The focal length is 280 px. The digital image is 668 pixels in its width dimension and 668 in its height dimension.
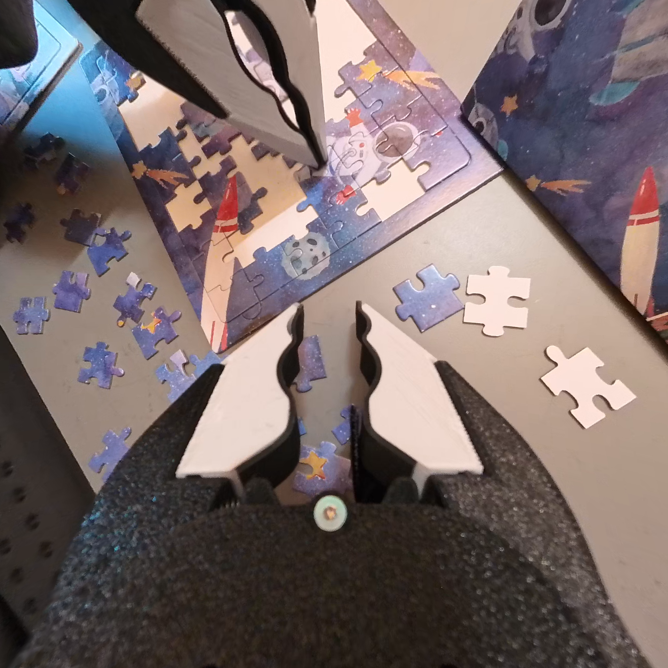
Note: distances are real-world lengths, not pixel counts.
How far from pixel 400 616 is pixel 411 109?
23.0cm

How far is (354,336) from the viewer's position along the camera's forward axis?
170mm

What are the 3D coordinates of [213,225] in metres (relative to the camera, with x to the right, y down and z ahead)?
(-0.086, -0.078, 0.200)

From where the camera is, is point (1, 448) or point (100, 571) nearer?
point (100, 571)

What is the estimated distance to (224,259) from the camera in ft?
0.649

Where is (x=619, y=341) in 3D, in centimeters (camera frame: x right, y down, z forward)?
(14.2, 0.4, 14.0)

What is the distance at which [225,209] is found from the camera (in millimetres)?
199

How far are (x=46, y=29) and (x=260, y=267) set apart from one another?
1.094 feet

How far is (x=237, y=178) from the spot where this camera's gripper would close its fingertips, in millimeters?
126

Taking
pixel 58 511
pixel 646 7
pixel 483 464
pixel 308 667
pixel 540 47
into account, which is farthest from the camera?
pixel 58 511

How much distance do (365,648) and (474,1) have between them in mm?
294

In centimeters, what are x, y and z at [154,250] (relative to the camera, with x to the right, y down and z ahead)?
(-13.6, -6.3, 21.3)

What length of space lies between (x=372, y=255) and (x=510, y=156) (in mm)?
89

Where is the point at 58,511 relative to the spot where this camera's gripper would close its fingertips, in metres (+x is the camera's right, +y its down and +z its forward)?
(-0.184, 0.134, 0.036)

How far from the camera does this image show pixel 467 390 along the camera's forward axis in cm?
8.3

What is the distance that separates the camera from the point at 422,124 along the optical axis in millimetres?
173

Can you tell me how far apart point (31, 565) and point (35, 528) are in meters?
0.021

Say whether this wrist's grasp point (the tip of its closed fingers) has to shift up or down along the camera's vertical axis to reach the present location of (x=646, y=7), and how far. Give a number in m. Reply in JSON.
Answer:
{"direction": "up", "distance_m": 0.100}

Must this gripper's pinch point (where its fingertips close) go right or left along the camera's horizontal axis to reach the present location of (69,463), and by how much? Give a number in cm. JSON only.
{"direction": "left", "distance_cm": 19.2}

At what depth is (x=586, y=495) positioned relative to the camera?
0.136m

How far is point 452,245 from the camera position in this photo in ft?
0.535

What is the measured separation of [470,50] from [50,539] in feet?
1.338

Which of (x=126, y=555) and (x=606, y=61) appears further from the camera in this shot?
(x=606, y=61)

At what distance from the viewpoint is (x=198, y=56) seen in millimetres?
113

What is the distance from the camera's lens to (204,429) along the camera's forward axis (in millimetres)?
71

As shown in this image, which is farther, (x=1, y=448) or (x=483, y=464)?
(x=1, y=448)

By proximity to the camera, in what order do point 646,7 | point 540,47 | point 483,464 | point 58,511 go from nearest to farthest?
point 483,464 < point 646,7 < point 540,47 < point 58,511
